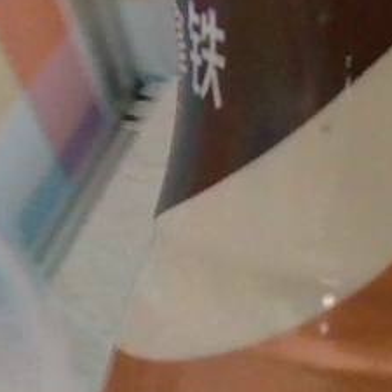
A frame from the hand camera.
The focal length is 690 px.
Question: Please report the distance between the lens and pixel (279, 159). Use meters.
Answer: 0.058 meters.

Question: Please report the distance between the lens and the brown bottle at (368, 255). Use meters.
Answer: 0.055 meters.

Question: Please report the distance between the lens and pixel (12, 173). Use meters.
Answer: 0.618 meters.

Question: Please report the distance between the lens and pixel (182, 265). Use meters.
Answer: 0.063 meters.

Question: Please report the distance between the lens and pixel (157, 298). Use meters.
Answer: 0.065 meters.

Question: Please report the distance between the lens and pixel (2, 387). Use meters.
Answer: 0.227 meters.

